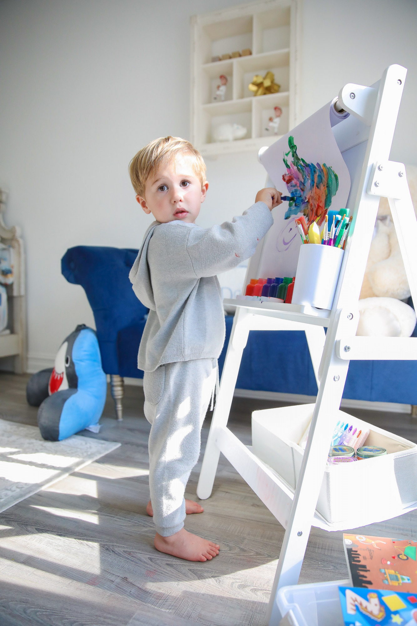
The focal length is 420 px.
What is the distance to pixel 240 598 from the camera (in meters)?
0.73

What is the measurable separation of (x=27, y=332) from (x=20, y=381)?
40 centimetres

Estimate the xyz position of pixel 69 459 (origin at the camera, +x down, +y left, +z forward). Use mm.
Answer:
(458, 433, 1300)

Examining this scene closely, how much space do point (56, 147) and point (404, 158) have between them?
75.5 inches

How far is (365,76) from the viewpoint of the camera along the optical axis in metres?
1.87

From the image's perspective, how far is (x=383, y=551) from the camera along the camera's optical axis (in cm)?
62

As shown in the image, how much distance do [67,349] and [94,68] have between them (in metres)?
1.71

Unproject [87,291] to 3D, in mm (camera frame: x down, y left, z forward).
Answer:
(-87, 485, 1674)

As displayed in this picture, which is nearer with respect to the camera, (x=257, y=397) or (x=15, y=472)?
(x=15, y=472)

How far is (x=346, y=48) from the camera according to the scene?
189 cm

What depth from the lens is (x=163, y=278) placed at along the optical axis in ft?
2.70

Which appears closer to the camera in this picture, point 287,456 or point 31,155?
point 287,456

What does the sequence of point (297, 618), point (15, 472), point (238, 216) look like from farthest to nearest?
point (15, 472), point (238, 216), point (297, 618)

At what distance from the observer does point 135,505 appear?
1042 mm

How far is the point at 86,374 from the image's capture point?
1.59 m

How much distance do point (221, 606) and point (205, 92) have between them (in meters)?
2.10

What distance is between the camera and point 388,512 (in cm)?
73

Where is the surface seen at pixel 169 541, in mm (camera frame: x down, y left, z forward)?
(463, 79, 844)

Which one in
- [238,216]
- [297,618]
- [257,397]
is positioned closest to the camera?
[297,618]

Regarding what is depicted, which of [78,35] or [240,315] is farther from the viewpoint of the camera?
[78,35]

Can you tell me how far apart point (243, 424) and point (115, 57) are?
6.87 feet

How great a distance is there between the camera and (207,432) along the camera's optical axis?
62.2 inches

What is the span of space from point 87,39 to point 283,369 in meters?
2.21
